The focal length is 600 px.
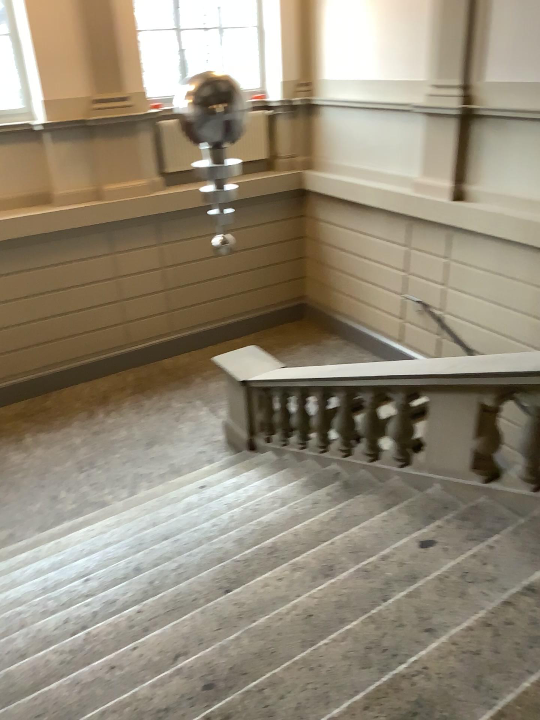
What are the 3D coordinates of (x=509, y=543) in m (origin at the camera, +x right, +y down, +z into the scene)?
(1.12, 0.89, 2.79)

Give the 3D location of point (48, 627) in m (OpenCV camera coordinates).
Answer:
(-1.17, 1.46, 3.17)

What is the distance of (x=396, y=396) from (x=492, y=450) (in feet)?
2.60

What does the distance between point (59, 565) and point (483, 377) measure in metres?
2.98

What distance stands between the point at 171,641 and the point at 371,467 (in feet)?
6.48

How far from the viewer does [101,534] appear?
444cm

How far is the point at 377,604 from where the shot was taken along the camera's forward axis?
2.54 m

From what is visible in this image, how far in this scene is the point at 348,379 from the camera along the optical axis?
12.8ft

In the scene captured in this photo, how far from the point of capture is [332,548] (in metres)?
3.22

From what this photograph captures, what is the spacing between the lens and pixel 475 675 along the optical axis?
2.02 metres

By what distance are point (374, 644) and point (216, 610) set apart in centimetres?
90

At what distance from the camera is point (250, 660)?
8.00 ft

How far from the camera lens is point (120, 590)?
3.37m

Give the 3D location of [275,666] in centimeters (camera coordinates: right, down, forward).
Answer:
(3, 122, 232)

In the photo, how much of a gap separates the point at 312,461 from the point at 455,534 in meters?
1.95

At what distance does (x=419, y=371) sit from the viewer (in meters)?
3.45

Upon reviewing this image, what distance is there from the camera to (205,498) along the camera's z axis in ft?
15.3
